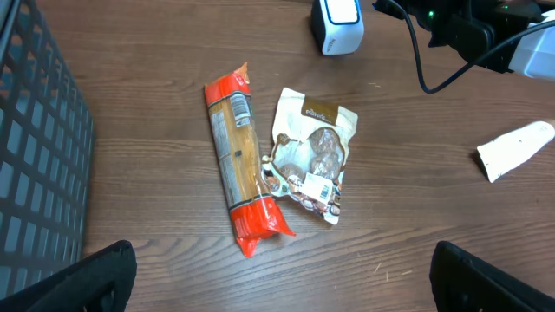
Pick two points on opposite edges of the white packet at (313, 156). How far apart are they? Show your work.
True span ≈ 12.6 cm
Edges: (274, 145), (344, 165)
Span in pixels = √((344 - 274)² + (165 - 145)²) = 73 px
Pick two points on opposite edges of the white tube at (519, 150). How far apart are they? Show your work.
True span ≈ 6.3 cm
Edges: (511, 132), (525, 161)
Span in pixels = √((525 - 511)² + (161 - 132)²) = 32 px
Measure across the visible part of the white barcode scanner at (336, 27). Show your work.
True span ≈ 10.7 cm
Edges: (312, 27), (363, 27)
Span in pixels = 363 - 312 = 51 px
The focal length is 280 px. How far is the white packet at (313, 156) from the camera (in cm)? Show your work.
Distance from the camera = focal length · true span / span in pixels = 280 · 12.6 / 73 = 48.3 cm
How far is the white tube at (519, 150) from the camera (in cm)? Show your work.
Distance from the camera = focal length · true span / span in pixels = 280 · 6.3 / 32 = 55.1 cm
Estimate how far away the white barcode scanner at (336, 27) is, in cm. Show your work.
Distance from the camera = focal length · true span / span in pixels = 280 · 10.7 / 51 = 58.7 cm
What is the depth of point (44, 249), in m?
0.265
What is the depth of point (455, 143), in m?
0.577
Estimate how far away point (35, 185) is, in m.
0.251
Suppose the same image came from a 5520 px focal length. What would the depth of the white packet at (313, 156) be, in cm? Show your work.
Distance from the camera = focal length · true span / span in pixels = 5520 · 12.6 / 73 = 952.8 cm
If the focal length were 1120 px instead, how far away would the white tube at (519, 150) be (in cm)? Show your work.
Distance from the camera = focal length · true span / span in pixels = 1120 · 6.3 / 32 = 220.5 cm
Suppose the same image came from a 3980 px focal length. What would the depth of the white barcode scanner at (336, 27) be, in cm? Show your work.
Distance from the camera = focal length · true span / span in pixels = 3980 · 10.7 / 51 = 835.0 cm
